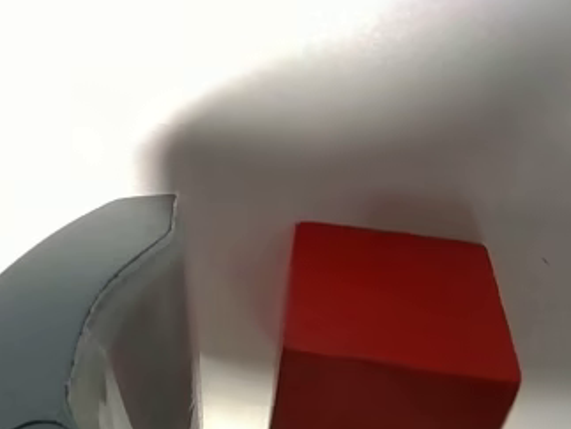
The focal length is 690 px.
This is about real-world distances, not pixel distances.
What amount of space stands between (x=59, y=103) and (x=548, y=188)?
99mm

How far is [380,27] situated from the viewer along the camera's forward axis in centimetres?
12.8

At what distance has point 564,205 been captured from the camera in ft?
0.477

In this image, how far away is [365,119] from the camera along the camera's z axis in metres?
0.138

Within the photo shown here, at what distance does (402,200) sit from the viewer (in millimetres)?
147

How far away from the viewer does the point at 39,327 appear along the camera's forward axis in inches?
3.30

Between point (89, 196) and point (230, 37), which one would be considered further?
point (89, 196)

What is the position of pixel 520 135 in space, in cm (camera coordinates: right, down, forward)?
(4.3, -1.5, 13.8)

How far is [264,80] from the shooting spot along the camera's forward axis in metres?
0.135

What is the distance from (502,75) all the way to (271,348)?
0.083 metres

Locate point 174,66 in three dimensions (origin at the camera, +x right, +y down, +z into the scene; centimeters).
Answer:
(-2.2, -2.9, 13.4)

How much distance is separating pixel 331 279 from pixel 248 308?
37 mm

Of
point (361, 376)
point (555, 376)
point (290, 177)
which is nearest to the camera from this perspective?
point (361, 376)

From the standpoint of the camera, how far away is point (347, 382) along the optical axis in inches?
4.74

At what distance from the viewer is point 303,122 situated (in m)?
0.139

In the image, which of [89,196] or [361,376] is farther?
[89,196]

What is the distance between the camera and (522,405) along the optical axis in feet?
0.578

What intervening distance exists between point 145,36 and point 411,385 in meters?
0.080

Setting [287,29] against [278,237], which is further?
[278,237]

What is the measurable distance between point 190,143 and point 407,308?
5.4 cm

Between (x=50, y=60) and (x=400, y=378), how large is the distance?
0.295ft

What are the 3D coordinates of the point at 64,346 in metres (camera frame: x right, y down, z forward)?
(-0.027, 0.016, 0.081)

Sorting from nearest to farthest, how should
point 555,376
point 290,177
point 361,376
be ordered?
point 361,376 < point 290,177 < point 555,376
